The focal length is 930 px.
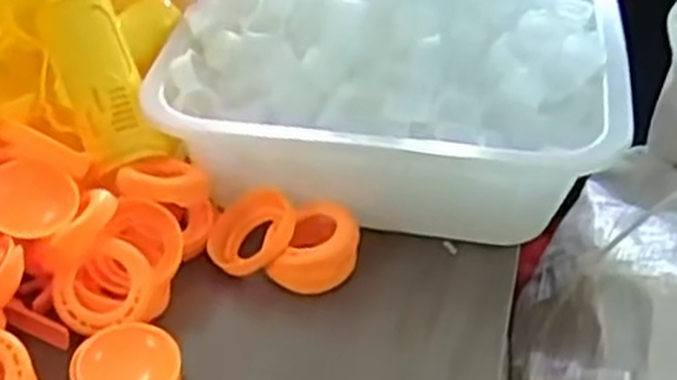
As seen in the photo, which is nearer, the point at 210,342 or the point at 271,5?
the point at 210,342

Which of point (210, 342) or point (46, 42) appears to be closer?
point (210, 342)

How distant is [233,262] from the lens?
0.567 meters

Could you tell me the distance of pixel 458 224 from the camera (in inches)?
23.03

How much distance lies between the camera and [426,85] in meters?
0.572

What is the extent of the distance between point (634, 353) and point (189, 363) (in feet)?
0.945

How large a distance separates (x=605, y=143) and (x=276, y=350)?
8.61 inches

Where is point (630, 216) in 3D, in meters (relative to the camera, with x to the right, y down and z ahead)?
(0.211, 0.020, 0.703)

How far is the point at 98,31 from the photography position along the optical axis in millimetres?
606

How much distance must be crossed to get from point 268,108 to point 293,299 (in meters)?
0.125

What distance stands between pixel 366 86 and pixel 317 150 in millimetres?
55

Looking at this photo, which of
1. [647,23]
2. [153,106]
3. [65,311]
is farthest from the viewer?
[647,23]

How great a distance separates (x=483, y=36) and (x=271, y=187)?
6.43 inches

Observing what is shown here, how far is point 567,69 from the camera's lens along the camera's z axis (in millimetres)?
610

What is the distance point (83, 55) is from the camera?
0.596 meters

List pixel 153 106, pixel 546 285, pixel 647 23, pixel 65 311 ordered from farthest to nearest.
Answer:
pixel 647 23 > pixel 546 285 > pixel 153 106 > pixel 65 311

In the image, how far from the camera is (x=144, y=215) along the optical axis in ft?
1.797

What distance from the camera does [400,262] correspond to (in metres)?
0.587

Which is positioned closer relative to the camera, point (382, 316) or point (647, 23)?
point (382, 316)

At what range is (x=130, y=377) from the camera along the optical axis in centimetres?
47.8

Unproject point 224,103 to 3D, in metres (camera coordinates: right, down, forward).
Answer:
(-0.073, -0.055, 0.598)

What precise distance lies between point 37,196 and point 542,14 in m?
0.341

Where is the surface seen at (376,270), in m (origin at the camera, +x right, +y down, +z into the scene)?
(0.023, 0.050, 0.578)
